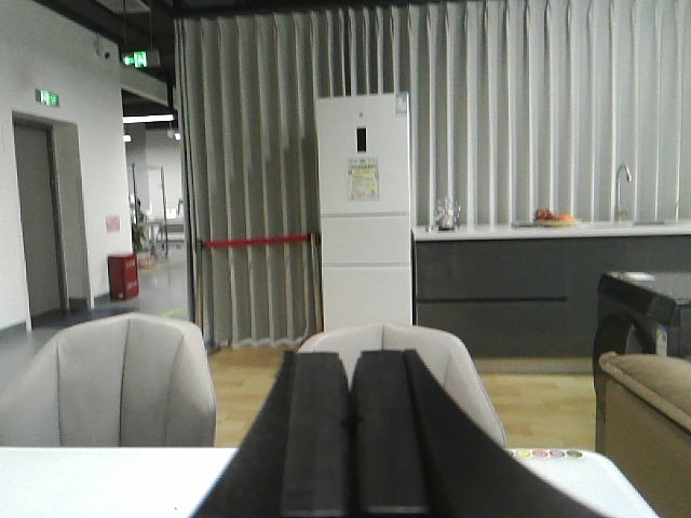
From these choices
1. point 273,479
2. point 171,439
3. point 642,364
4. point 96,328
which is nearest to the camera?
point 273,479

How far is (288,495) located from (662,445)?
5.329ft

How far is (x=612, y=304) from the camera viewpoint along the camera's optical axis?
218.7 cm

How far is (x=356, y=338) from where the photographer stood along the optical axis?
1160 millimetres

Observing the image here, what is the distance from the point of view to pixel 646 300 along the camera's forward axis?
1.91 m

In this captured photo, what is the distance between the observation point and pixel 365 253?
3.33 m

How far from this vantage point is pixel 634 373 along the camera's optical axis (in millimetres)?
1581

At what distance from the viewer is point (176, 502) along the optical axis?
80.0 cm

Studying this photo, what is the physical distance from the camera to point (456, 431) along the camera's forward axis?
8.6cm

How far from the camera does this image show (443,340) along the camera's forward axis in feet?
3.71

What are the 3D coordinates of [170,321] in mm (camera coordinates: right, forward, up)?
(-423, 1311, -183)

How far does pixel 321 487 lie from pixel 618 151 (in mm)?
3995

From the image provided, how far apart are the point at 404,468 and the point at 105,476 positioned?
956 mm

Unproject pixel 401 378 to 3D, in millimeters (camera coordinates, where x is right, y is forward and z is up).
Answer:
(11, 103, -26)

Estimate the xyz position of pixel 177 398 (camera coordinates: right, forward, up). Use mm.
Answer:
(-370, 1202, -342)

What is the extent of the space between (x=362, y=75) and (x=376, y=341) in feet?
9.94

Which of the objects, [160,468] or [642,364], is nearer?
[160,468]

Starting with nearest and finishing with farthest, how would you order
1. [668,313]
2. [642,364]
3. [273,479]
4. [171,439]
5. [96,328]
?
[273,479] → [171,439] → [96,328] → [642,364] → [668,313]

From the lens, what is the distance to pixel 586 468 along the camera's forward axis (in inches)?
34.03

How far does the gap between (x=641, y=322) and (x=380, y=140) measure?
1.78 meters

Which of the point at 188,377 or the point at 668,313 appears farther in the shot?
the point at 668,313

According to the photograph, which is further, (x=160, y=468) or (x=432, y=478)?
(x=160, y=468)
